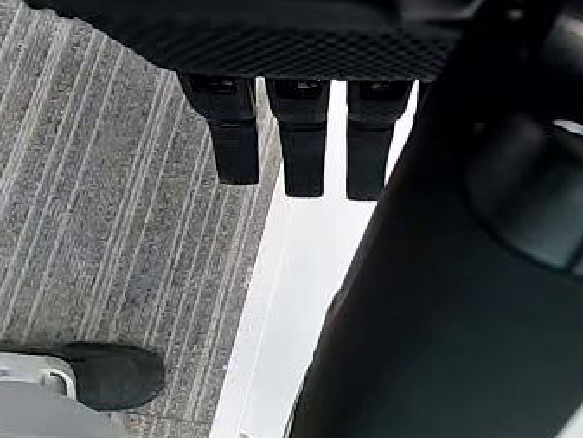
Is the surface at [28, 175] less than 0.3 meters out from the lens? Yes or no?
No

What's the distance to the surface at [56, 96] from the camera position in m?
0.597

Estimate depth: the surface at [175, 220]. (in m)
0.626

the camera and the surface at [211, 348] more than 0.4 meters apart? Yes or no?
Yes

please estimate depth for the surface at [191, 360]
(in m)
0.615

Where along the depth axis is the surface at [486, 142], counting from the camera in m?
0.040

